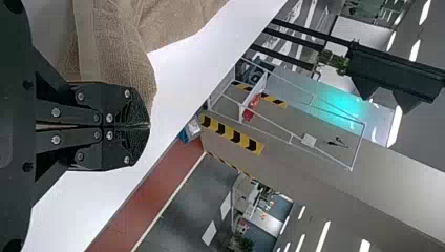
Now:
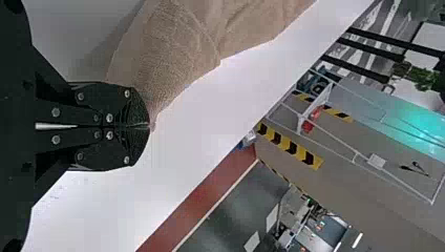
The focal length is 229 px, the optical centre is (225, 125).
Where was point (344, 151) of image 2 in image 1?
[282, 134]
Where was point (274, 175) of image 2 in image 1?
[223, 165]
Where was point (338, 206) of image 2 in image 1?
[281, 184]
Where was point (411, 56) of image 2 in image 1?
[331, 46]
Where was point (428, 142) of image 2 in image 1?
[348, 119]
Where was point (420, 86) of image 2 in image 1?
[339, 71]
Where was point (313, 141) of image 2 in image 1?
[254, 128]
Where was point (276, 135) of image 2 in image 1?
[220, 126]
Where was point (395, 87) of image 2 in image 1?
[321, 73]
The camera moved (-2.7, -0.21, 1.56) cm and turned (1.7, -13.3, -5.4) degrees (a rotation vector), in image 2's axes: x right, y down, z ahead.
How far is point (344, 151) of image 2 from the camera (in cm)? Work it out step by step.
Match in image 1: (282, 134)
Lens distortion: small
With the camera's turn undone = (282, 134) rotated by (-1.7, 13.3, 5.4) degrees = (342, 150)
Shift in x = 342 - 344 = -2 px, too small to triangulate
Depth by eye ≈ 215.9 cm
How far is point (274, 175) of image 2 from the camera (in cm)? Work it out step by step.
Match in image 1: (223, 165)
Lens distortion: small
With the camera's turn undone = (223, 165) rotated by (-1.7, 13.3, 5.4) degrees = (273, 175)
Shift in x = 273 - 274 = -1 px, too small to triangulate
Depth by eye ≈ 445.3 cm
